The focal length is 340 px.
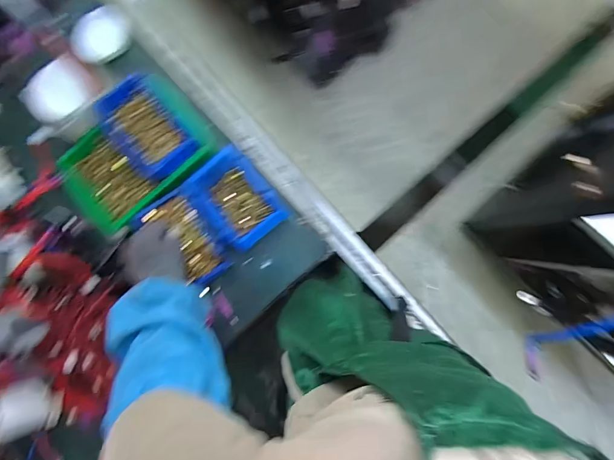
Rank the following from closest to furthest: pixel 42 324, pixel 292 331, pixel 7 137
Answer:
pixel 292 331 < pixel 42 324 < pixel 7 137

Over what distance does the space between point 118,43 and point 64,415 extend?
0.755m

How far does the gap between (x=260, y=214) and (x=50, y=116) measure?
419mm

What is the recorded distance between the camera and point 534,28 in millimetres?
594

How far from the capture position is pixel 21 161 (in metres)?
0.714

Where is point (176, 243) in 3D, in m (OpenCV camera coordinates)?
(-0.215, 0.022, 0.557)

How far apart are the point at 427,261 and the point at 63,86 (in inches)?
29.11

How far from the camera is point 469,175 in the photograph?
64.1cm

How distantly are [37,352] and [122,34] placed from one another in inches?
25.54

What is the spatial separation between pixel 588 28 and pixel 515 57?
0.122 metres

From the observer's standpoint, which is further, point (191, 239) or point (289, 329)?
point (191, 239)

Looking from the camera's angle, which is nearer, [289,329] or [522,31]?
[289,329]

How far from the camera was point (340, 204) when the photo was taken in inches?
25.30

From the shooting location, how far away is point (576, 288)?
1.594ft

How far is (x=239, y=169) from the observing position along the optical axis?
24.45 inches

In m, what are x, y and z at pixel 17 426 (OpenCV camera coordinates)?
(-0.536, 0.365, 0.627)

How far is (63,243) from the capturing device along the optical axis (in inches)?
25.60

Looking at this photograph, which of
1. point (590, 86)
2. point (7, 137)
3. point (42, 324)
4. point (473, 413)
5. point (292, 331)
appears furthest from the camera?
point (7, 137)

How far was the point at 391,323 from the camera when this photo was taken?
18.93 inches

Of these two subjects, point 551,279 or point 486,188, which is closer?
point 551,279

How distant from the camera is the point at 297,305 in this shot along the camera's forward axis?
1.816 feet

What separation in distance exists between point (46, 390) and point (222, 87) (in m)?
0.664

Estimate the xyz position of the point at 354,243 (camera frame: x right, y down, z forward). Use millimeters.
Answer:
(90, 26, 638)
